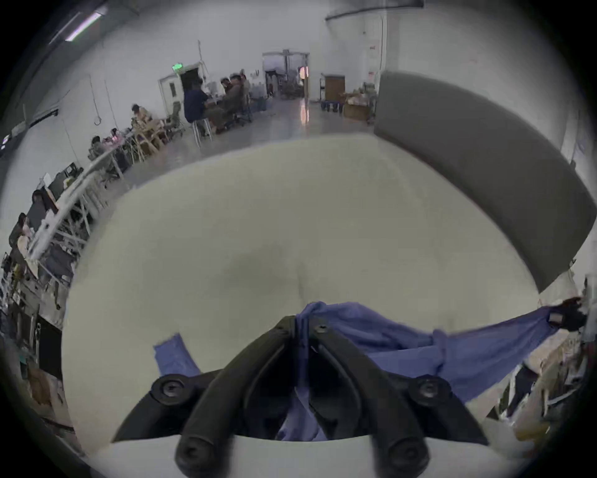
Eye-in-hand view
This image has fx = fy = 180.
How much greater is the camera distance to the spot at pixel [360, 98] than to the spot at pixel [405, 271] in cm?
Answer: 273.2 centimeters
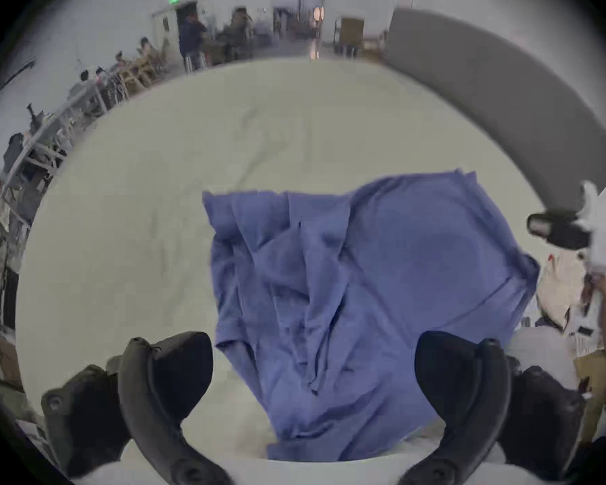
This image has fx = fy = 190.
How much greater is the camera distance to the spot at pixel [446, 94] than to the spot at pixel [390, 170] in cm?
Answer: 29.1 centimeters
